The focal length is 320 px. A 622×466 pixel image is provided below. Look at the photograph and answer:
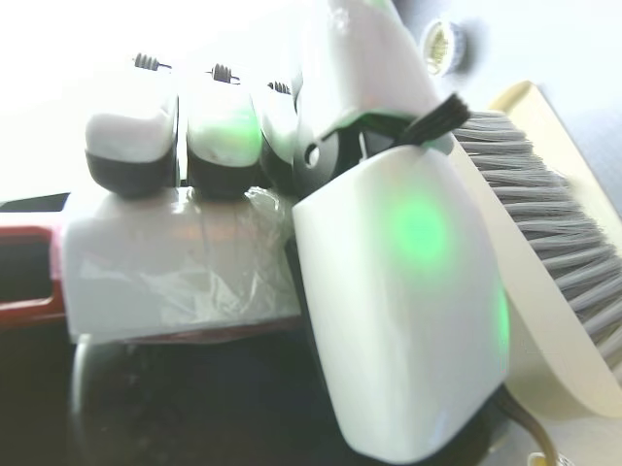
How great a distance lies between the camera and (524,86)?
24.2 centimetres
